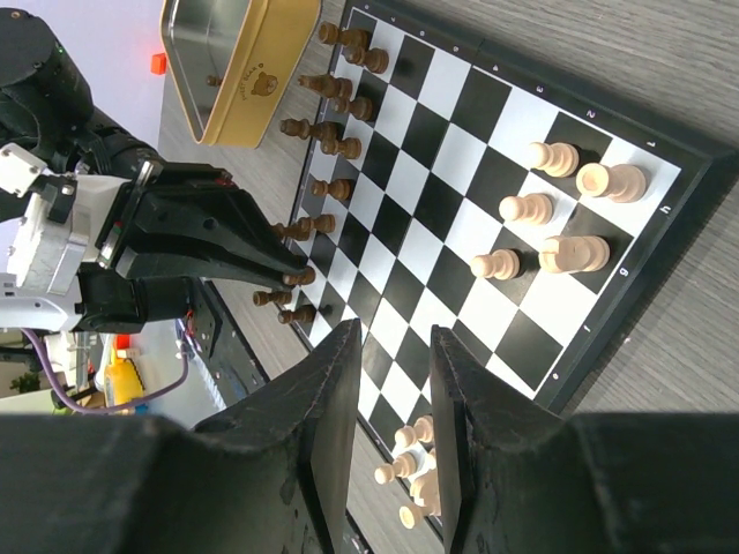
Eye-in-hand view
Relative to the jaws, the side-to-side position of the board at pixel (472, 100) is 4.2 cm right.
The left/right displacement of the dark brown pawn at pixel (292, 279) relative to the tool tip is 8.2 cm left.
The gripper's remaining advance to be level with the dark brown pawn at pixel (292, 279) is 16.1 cm.
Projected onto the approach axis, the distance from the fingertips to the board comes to 17.0 cm.
